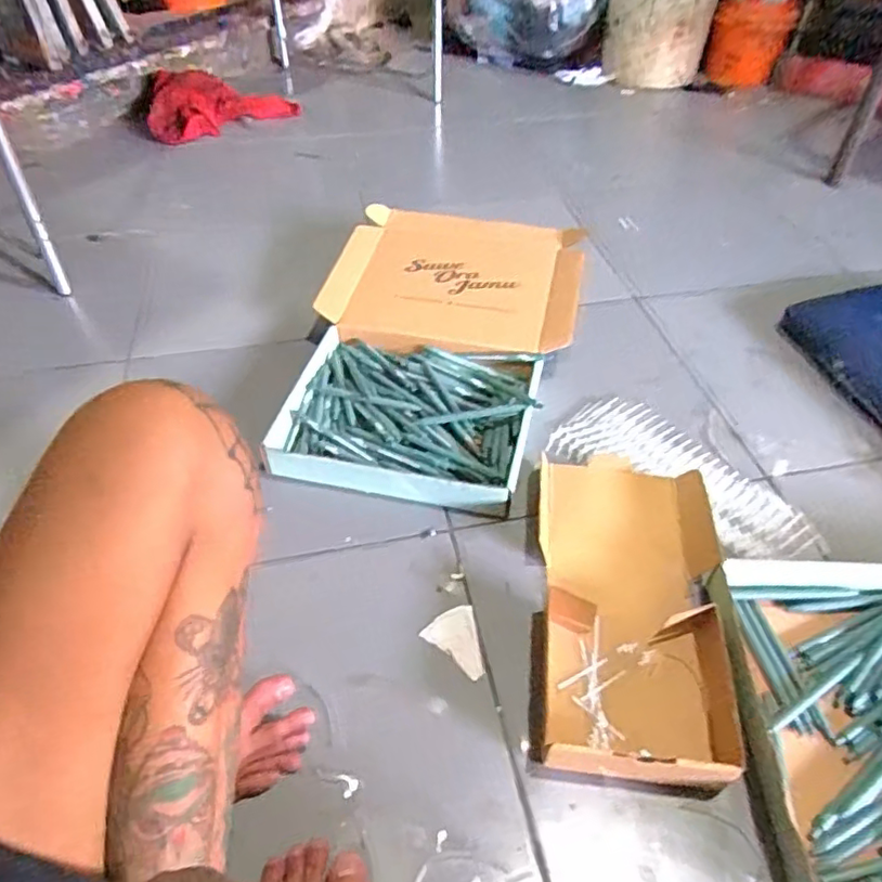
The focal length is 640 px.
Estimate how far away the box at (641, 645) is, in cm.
66.8
